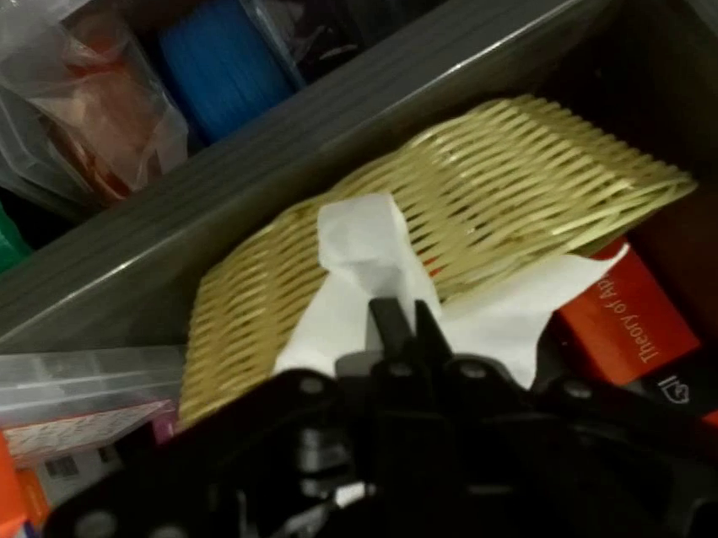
<question>Could you check if the wicker basket near (493,184) is closer to the camera than 0.1 meters? Answer in JSON.</question>
<answer>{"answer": false}</answer>
<question>camera to point (160,196) distance pls
(Unit: m) Answer in JSON.</question>
<answer>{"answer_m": 0.225}</answer>
<question>What's the camera depth reading for point (450,67) in m? Answer in JSON.</question>
<answer>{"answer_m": 0.221}</answer>
